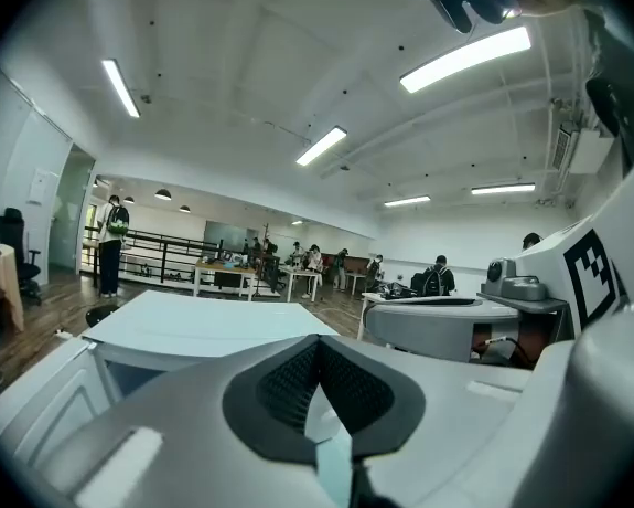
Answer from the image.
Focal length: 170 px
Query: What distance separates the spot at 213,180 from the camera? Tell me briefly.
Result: From the lens, the spot at 213,180 is about 120 in away.
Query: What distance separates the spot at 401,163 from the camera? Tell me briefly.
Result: From the lens, the spot at 401,163 is about 123 in away.
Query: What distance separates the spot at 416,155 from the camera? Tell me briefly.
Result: From the lens, the spot at 416,155 is about 107 in away.
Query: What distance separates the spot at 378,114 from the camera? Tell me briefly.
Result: From the lens, the spot at 378,114 is about 82 in away.
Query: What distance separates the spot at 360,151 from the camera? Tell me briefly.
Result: From the lens, the spot at 360,151 is about 122 in away.
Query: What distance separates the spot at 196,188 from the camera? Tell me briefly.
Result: From the lens, the spot at 196,188 is about 114 in away.
